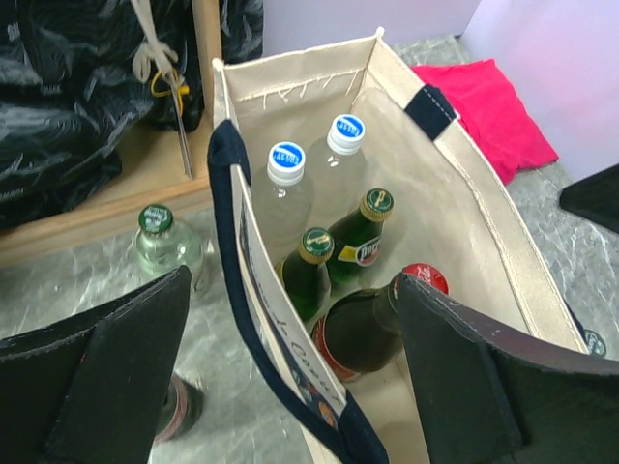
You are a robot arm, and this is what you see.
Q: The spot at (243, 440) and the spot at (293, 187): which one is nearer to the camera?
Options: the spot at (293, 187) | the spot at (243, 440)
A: the spot at (293, 187)
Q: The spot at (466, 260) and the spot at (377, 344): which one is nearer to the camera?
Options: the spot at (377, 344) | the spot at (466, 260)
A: the spot at (377, 344)
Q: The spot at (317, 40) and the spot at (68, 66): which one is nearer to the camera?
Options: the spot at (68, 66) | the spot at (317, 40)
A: the spot at (68, 66)
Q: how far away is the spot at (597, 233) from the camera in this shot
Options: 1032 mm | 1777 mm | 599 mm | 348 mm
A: 599 mm
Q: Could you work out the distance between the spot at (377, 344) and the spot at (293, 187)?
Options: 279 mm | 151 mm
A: 151 mm
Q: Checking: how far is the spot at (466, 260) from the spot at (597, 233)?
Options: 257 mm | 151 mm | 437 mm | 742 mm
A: 437 mm
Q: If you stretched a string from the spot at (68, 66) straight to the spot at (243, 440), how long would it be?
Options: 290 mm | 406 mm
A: 406 mm
